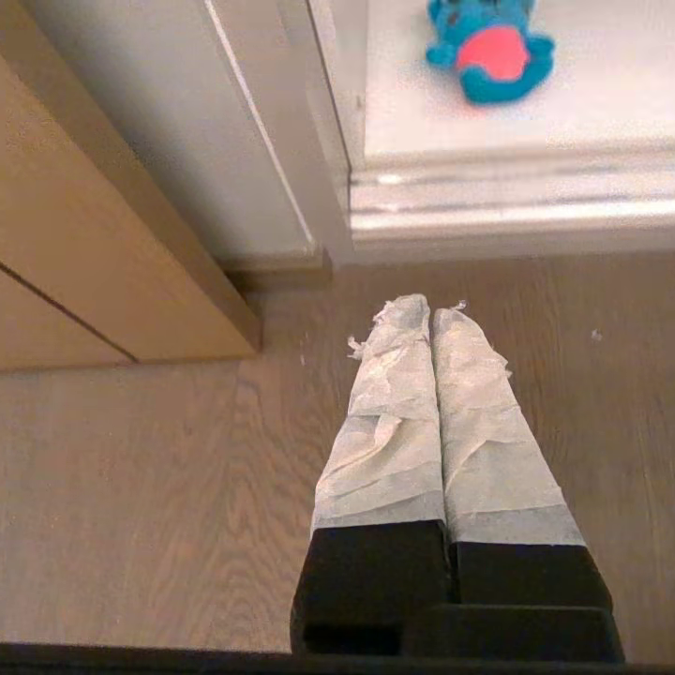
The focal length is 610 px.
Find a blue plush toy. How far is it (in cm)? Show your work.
Position in the image: (501, 57)
Edge pixels: (427, 52), (552, 52)
Apparent size = 552 - 427 = 125 px
Real size ≈ 14.5 cm
Distance from the camera = focal length * real size / apparent size = 610 * 14.5 / 125 = 70.8 cm
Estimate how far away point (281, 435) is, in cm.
70.2
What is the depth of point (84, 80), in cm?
46.4
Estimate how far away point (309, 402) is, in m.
0.71
